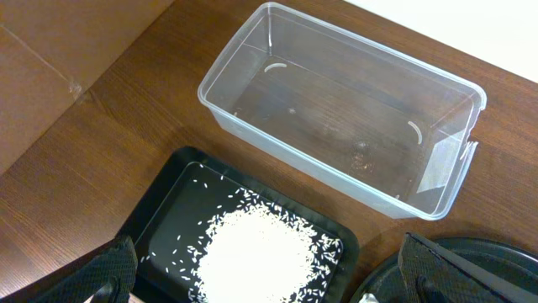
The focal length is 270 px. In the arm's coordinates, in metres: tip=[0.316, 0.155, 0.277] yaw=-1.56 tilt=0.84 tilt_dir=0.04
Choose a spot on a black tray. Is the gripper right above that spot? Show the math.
Black tray: at (178, 204)
Going straight down, the gripper lands at: (273, 258)
Gap right in the picture ~ -0.136 m
Gap up in the picture ~ 0.068 m
Picture right, in the arm's axes = (cos(yaw), sin(yaw)) = (cos(-1.56), sin(-1.56)) = (0.011, -1.000)
Picture up, in the arm's axes = (-sin(yaw), cos(yaw)) = (1.000, 0.011)
Move = gap right * picture right + gap up * picture up = -0.136 * (0.011, -1.000) + 0.068 * (1.000, 0.011) = (0.067, 0.137) m
Goal = tip + move = (0.316, 0.155) + (0.067, 0.137) = (0.383, 0.292) m
Length of the move = sqrt(0.067**2 + 0.137**2) = 0.153 m
Lined up (within 0.02 m)? 0.153 >= 0.02, so no
